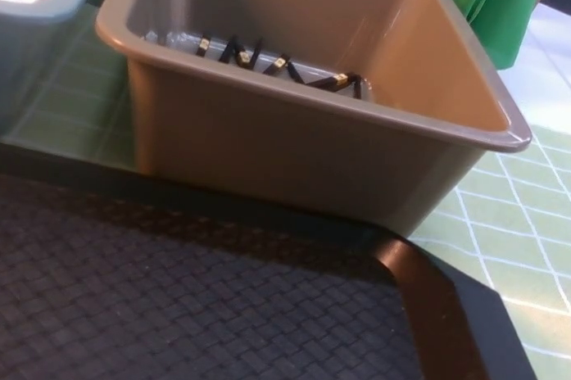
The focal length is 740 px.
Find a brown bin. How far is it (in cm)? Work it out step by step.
Location: (262, 137)
Edges: (97, 27), (529, 129)
Apparent size = √((529 − 97)² + (129 − 27)²) = 444 px
Real size ≈ 22.3 cm
Depth = focal length × real size ÷ apparent size = 740 × 22.3 ÷ 444 = 37.2 cm
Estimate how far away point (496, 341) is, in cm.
33.4
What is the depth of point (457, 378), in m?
0.326
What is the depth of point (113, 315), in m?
0.324
